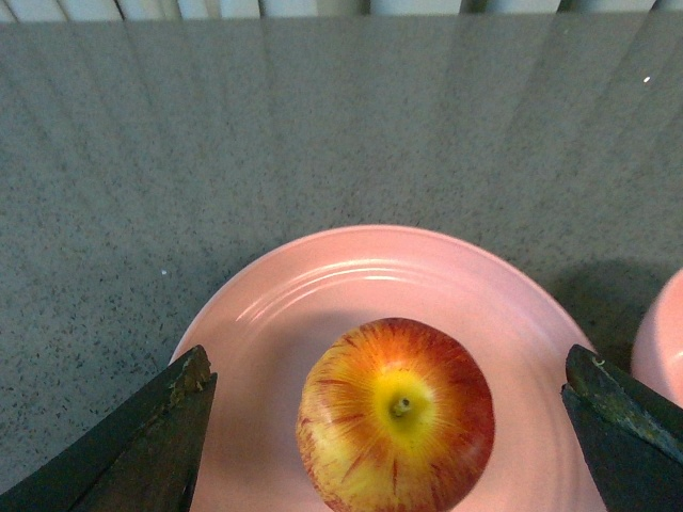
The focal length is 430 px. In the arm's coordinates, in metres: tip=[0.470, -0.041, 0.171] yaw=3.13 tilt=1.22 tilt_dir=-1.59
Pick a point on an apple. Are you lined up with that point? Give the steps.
Apple: pixel (397, 424)
Going straight down, the gripper lands at: (365, 412)
Offset right in the image: about 0.010 m
Offset up in the image: about -0.003 m
Image right, in the arm's axes = (cos(yaw), sin(yaw)) = (cos(3.13), sin(3.13)) = (-1.000, 0.012)
Image up, in the arm's axes = (-sin(yaw), cos(yaw)) = (-0.012, -1.000)
Move = offset right * image right + offset up * image up = 0.010 * (-1.000, 0.012) + (-0.003) * (-0.012, -1.000) = (-0.010, 0.003) m
New position = tip + move = (0.470, -0.041) + (-0.010, 0.003) = (0.460, -0.038) m
Length of the move = sqrt((-0.010)^2 + 0.003^2) = 0.010 m
Lined up (within 0.02 m)? 0.010 < 0.02, so yes
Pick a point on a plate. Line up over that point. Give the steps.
Plate: pixel (269, 324)
Going straight down, the gripper lands at: (365, 412)
Offset right in the image: about -0.042 m
Offset up in the image: about 0.064 m
Image right, in the arm's axes = (cos(yaw), sin(yaw)) = (cos(3.13), sin(3.13)) = (-1.000, 0.012)
Image up, in the arm's axes = (-sin(yaw), cos(yaw)) = (-0.012, -1.000)
Move = offset right * image right + offset up * image up = -0.042 * (-1.000, 0.012) + 0.064 * (-0.012, -1.000) = (0.041, -0.065) m
New position = tip + move = (0.470, -0.041) + (0.041, -0.065) = (0.511, -0.106) m
Length of the move = sqrt(0.041^2 + (-0.065)^2) = 0.077 m
Lined up before the move (within 0.02 m)? 0.077 >= 0.02, so no
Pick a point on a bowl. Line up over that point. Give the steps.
Bowl: pixel (657, 347)
Going straight down, the gripper lands at: (365, 412)
Offset right in the image: about 0.116 m
Offset up in the image: about 0.031 m
Image right, in the arm's axes = (cos(yaw), sin(yaw)) = (cos(3.13), sin(3.13)) = (-1.000, 0.012)
Image up, in the arm's axes = (-sin(yaw), cos(yaw)) = (-0.012, -1.000)
Move = offset right * image right + offset up * image up = 0.116 * (-1.000, 0.012) + 0.031 * (-0.012, -1.000) = (-0.116, -0.030) m
New position = tip + move = (0.470, -0.041) + (-0.116, -0.030) = (0.354, -0.071) m
Length of the move = sqrt((-0.116)^2 + (-0.030)^2) = 0.120 m
Lined up before the move (within 0.02 m)? 0.120 >= 0.02, so no
